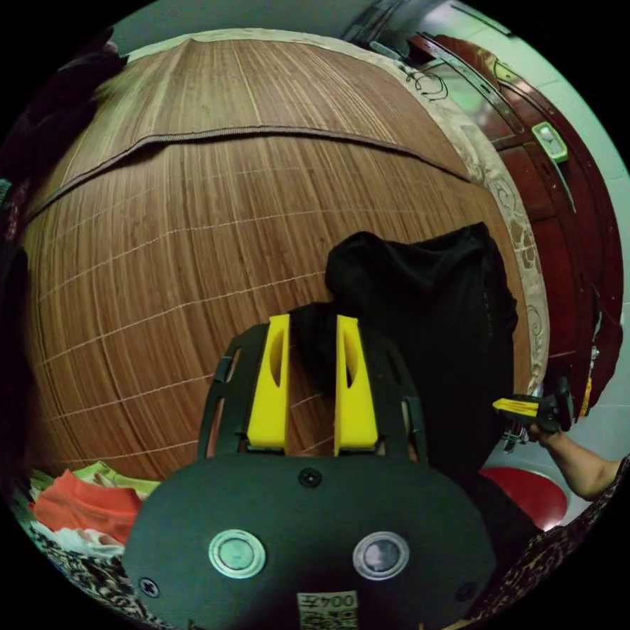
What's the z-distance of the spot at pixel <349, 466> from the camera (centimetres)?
roughly 4.6 centimetres

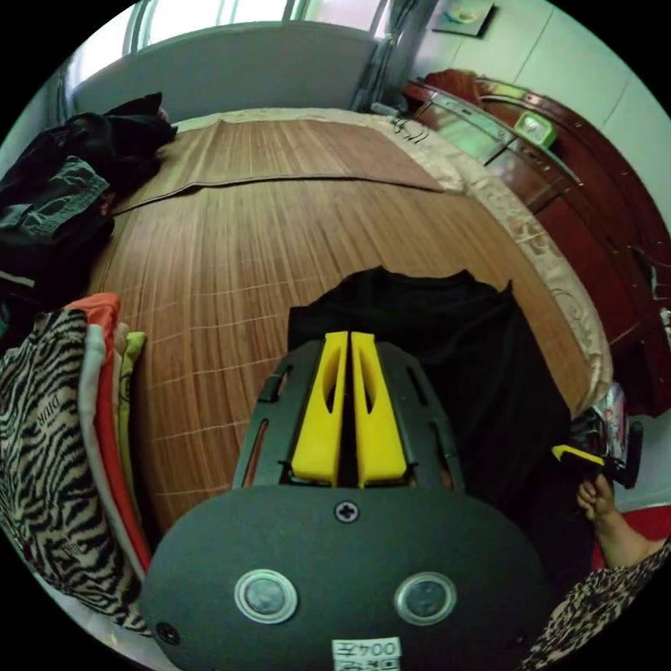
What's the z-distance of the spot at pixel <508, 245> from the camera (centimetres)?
roughly 55.3 centimetres

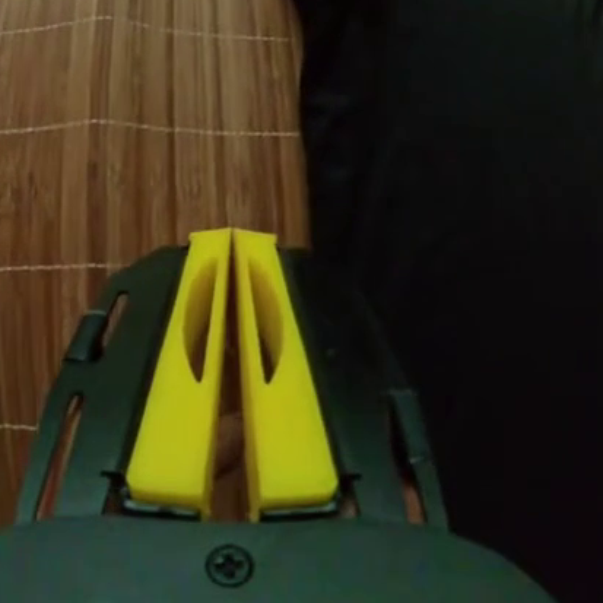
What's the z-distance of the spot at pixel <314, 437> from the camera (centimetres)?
roughly 7.4 centimetres

